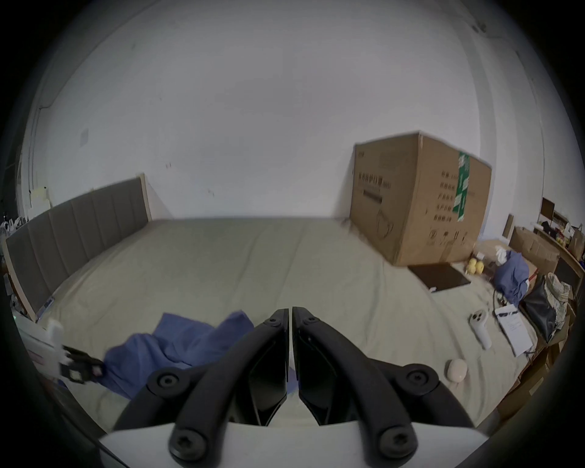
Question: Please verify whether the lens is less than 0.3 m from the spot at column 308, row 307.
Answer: No

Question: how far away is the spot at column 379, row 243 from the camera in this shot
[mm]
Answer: 701 mm

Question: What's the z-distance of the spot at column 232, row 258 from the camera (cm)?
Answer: 61.1 cm

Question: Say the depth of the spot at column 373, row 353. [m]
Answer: 0.277 m

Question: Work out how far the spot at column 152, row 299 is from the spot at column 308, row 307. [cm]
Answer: 45.1 cm

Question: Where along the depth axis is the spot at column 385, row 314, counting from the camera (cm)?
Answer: 37.0 cm

